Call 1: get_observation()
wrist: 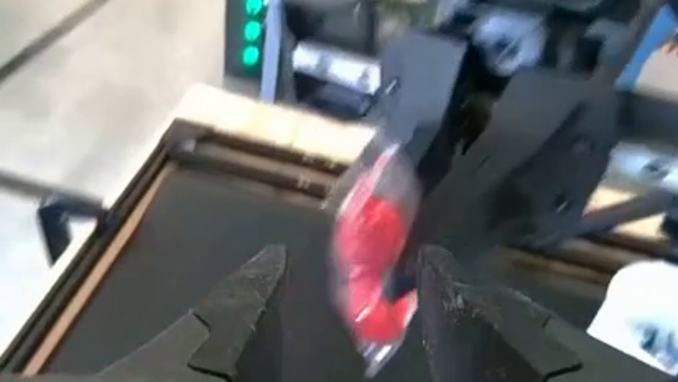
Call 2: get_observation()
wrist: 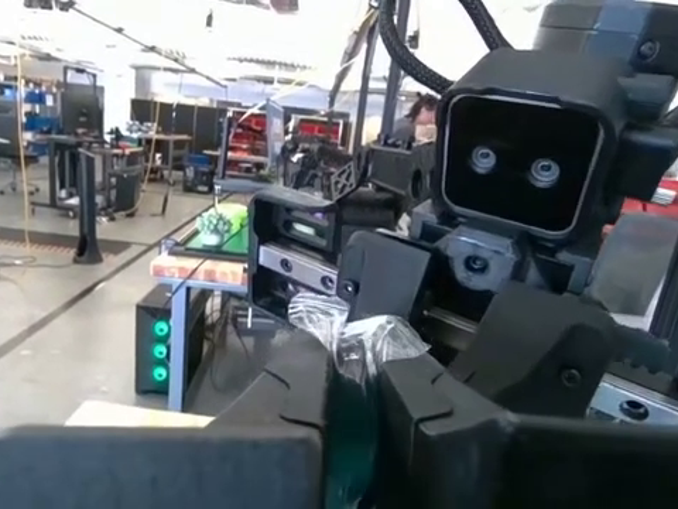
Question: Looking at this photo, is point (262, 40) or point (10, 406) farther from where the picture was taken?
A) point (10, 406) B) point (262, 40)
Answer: B

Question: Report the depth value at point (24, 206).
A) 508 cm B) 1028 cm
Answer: A

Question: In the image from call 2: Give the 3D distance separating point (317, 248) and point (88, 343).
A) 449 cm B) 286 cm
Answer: B

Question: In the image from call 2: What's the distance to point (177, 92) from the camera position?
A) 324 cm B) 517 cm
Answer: B

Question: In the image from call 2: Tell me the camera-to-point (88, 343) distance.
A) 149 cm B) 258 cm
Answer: B

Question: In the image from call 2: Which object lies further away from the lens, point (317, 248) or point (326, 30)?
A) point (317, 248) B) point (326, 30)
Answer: B

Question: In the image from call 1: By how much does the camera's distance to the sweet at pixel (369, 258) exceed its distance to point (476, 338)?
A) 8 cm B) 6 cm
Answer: B

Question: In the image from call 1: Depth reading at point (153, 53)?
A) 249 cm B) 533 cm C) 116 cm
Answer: A

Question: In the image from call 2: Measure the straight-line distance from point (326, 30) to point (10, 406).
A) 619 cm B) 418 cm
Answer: B

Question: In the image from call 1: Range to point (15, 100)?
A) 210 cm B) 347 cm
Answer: A

